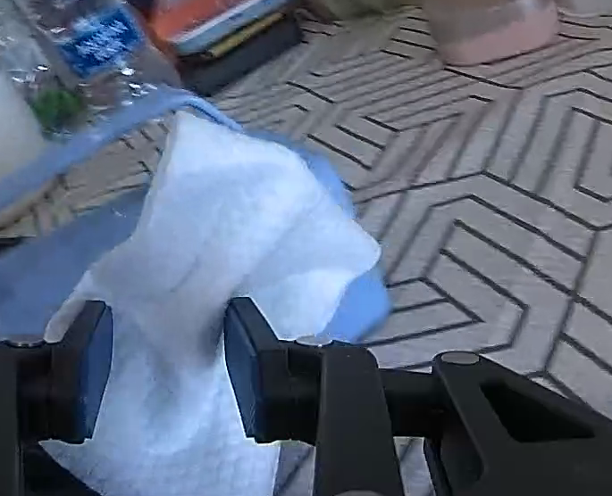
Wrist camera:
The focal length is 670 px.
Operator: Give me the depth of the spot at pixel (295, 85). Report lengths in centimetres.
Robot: The spot at pixel (295, 85) has a depth from the camera of 40.4 cm.
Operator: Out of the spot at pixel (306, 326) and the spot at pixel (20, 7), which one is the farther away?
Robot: Measured from the camera, the farther of the spot at pixel (306, 326) and the spot at pixel (20, 7) is the spot at pixel (20, 7).
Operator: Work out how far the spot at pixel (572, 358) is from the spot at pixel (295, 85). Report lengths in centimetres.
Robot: The spot at pixel (295, 85) lies at a distance from the spot at pixel (572, 358) of about 27.2 cm.
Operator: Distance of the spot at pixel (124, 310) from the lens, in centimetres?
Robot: The image puts the spot at pixel (124, 310) at a depth of 13.8 cm.
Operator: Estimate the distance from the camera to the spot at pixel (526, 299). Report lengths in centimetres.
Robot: The camera is separated from the spot at pixel (526, 299) by 20.5 cm.
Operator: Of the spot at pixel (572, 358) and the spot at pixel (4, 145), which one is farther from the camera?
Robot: For the spot at pixel (4, 145) versus the spot at pixel (572, 358), the deeper object is the spot at pixel (4, 145).
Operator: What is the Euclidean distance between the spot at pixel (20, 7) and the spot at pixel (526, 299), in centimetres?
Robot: As the crow flies, the spot at pixel (20, 7) to the spot at pixel (526, 299) is 41.2 cm.
